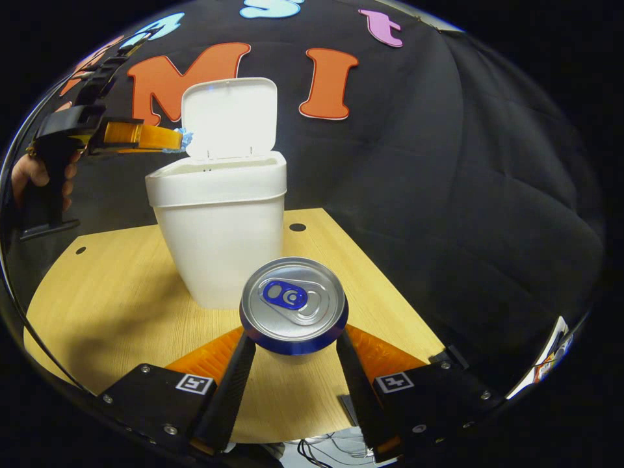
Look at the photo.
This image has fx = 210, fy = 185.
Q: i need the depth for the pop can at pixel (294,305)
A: Its depth is about 4 in.
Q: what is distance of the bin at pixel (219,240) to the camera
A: Approximately 9 in.
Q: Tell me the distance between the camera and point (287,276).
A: About 5 in.
